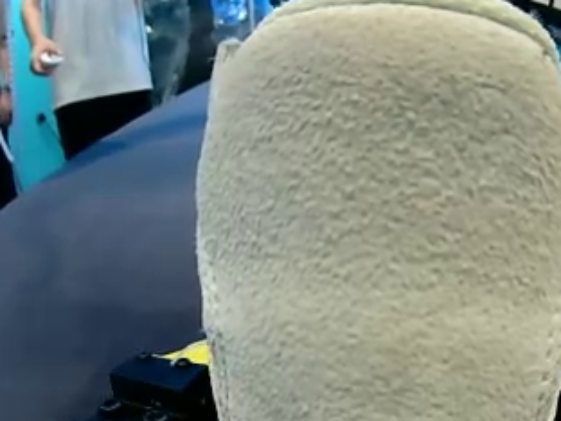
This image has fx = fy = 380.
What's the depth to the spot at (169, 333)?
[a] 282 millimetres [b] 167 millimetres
[b]
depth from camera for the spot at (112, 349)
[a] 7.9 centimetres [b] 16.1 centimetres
[b]
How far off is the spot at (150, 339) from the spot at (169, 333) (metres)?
0.010 metres
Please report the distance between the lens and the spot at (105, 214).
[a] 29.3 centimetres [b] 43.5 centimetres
[a]
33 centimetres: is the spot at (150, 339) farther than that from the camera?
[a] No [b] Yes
[a]
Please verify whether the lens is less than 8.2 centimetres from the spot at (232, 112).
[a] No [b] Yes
[b]
